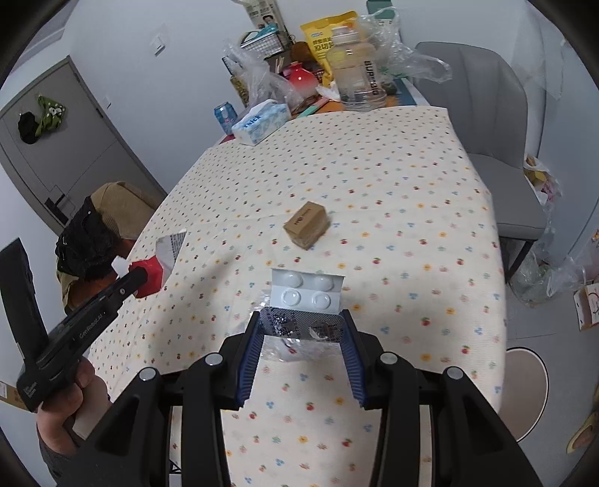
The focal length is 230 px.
point (x=271, y=108) range from camera (centimetres) ... 50.1
point (x=106, y=302) ↔ point (x=370, y=318) distance (centimetres) ... 22.3
point (x=303, y=87)/point (x=131, y=311) farther from lens ... point (x=303, y=87)
range to point (x=370, y=318) (centimetres) ... 19.8
point (x=106, y=302)-point (x=257, y=76) closer to camera ... point (x=106, y=302)
